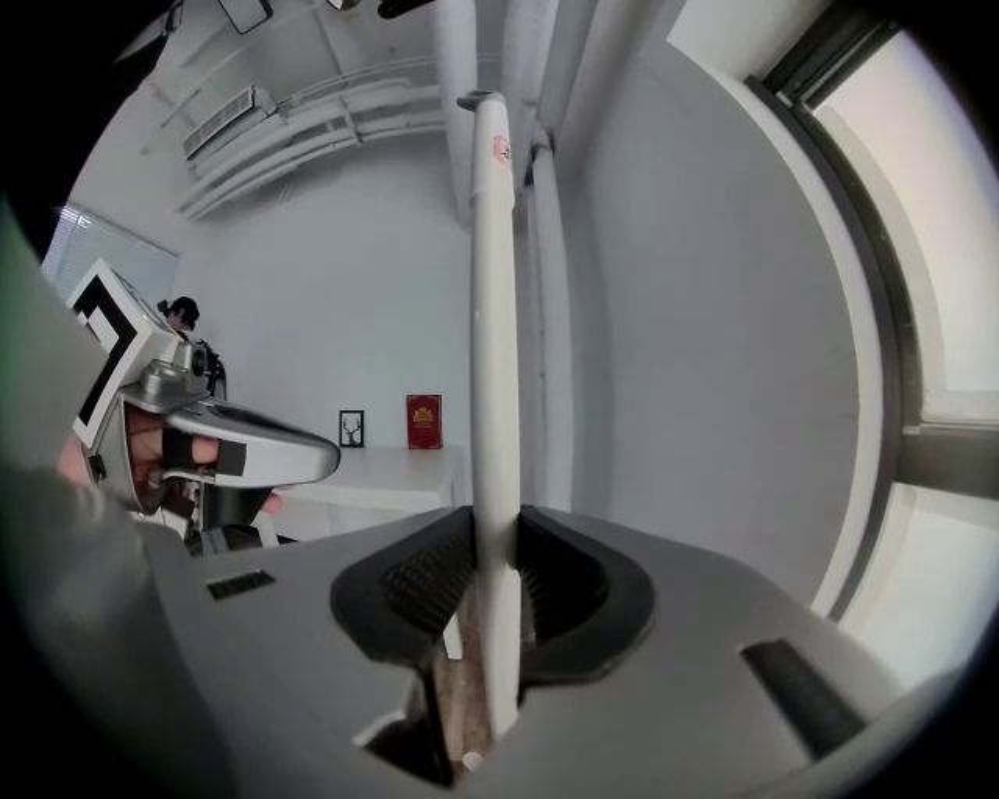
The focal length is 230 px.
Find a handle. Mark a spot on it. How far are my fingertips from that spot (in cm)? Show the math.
Where the fingertips would meet: at (486, 505), depth: about 10.7 cm
Handle: at (494, 311), depth: about 9.6 cm
Ahead = object depth - fingertip depth = 9.6 - 10.7 = -1.1 cm
Right of the fingertips: about 0.4 cm
Down from the fingertips: about -8.8 cm
Total distance = sqrt(ahead^2 + right^2 + down^2) = sqrt((-1.1)^2 + 0.4^2 + (-8.8)^2) = 8.9 cm
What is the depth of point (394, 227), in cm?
120.7
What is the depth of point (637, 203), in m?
0.483
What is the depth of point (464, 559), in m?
0.093
